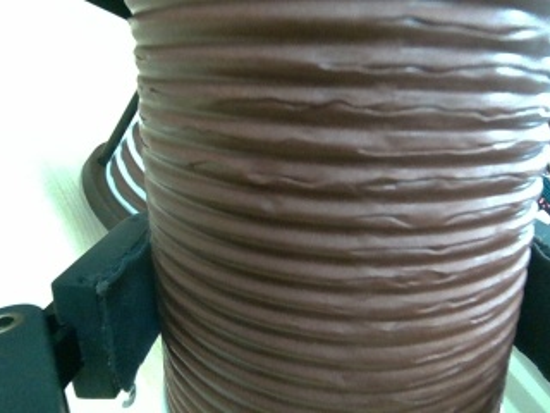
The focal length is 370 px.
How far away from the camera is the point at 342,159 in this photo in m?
0.05

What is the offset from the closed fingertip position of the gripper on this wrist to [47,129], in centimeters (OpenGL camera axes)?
(-16.4, 5.7, -14.1)

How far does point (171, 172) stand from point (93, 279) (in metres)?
0.02

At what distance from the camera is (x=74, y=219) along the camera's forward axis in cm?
21.8

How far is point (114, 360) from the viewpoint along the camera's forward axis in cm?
6.5

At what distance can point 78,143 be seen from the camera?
26.4cm

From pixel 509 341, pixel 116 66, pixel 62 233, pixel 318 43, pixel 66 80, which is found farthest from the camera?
pixel 116 66

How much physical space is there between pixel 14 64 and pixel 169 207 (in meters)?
0.29

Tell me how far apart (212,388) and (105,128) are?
0.28m

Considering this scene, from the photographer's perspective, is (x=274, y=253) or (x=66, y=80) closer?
(x=274, y=253)

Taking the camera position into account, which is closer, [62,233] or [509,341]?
[509,341]

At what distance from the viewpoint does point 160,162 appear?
6.2 centimetres

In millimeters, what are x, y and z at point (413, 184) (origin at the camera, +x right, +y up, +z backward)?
(19, 3, -50)

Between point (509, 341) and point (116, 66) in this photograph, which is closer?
point (509, 341)

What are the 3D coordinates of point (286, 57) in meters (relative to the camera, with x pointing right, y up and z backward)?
(0.001, 0.019, -0.047)

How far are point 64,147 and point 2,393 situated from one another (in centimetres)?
23.7

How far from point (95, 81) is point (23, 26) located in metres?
0.06

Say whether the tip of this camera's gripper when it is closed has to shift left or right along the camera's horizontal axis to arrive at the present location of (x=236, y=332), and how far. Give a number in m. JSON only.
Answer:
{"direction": "left", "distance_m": 0.021}

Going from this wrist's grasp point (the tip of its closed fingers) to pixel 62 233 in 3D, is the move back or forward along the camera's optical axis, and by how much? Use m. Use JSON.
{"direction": "forward", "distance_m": 0.095}

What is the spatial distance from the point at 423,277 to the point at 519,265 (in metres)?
0.02

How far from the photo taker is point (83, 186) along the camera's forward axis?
0.784 ft

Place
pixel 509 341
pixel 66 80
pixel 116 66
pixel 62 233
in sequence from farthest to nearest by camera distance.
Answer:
pixel 116 66 → pixel 66 80 → pixel 62 233 → pixel 509 341

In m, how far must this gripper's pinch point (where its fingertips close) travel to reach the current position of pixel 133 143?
0.16

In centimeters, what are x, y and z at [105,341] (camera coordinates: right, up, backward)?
(-2.8, -2.2, -6.3)

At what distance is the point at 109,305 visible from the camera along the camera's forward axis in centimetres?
6.2

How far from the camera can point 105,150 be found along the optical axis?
0.24 metres

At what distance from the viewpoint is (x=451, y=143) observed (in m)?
0.05
